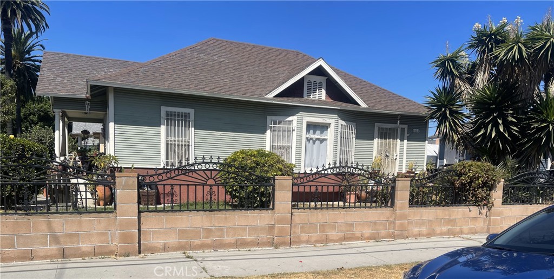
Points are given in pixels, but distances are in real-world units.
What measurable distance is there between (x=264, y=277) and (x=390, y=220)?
139 inches

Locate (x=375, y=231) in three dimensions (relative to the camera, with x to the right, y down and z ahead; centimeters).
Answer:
(210, 194, 702)

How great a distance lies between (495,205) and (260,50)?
10.0 m

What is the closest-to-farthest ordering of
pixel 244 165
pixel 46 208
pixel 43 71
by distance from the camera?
pixel 46 208 → pixel 244 165 → pixel 43 71

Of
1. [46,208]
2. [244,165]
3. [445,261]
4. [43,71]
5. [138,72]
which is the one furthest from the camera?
[43,71]

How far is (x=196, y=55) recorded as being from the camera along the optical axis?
11.9 metres

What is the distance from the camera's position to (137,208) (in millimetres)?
5414

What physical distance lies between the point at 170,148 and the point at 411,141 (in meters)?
9.26

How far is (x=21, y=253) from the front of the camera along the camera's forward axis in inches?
194

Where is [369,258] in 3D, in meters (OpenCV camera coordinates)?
(1.64, 2.11, 5.87)

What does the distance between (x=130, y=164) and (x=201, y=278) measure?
6016 millimetres

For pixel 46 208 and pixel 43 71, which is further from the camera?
pixel 43 71

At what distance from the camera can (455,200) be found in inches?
312

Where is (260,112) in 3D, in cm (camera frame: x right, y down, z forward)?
(-54, -87, 1090)

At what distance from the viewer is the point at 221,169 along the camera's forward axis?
19.6ft

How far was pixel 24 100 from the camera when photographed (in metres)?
28.2

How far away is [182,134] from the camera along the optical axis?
10086 millimetres

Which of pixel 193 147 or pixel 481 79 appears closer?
pixel 193 147

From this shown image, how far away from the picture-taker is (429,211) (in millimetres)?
7477

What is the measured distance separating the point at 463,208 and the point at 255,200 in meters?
4.97

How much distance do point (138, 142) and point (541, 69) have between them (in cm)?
1279

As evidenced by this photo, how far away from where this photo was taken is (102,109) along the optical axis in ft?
39.5

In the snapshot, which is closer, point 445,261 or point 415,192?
point 445,261
